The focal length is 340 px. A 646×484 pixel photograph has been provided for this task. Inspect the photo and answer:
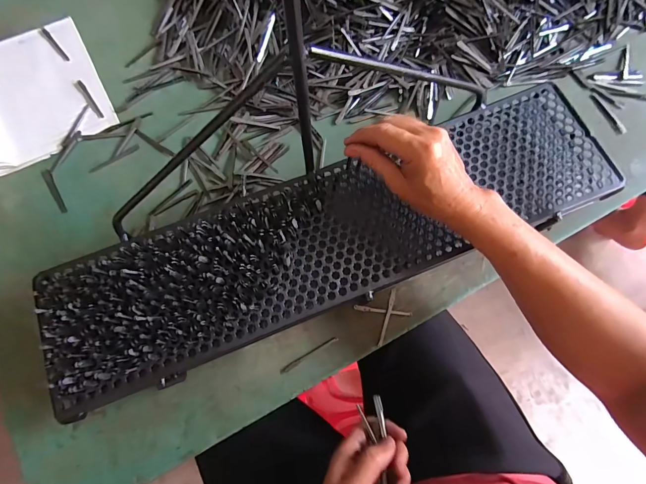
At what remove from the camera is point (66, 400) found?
31.3 centimetres

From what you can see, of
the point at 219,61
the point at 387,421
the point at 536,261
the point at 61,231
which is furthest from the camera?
the point at 219,61

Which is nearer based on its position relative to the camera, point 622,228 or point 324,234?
point 324,234

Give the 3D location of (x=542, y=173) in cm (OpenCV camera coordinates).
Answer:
(23.6, -7.4, 36.9)

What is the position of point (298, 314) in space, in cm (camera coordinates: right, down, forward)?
(-2.4, 7.0, 32.9)

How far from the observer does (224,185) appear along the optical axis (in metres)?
0.43

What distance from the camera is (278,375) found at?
380 millimetres

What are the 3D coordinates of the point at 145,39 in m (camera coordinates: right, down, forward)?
(-0.254, -0.291, 0.492)

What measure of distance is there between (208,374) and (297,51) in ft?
1.09

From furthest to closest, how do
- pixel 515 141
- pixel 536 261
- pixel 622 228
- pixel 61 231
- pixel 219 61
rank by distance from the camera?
pixel 622 228, pixel 219 61, pixel 61 231, pixel 515 141, pixel 536 261

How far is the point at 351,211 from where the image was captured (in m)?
0.36

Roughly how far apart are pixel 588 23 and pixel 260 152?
0.51 metres

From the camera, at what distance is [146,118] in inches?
17.98

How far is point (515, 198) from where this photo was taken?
368mm

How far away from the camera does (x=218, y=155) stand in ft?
1.47

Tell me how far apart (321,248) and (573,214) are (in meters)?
0.34

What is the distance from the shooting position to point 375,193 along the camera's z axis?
370 mm

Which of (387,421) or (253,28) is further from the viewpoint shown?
(253,28)

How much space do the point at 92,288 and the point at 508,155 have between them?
44.9cm

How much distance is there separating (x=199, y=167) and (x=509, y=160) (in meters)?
0.37

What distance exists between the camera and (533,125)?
1.273 ft

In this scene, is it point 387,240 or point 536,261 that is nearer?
point 536,261

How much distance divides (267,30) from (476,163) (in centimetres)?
33.3
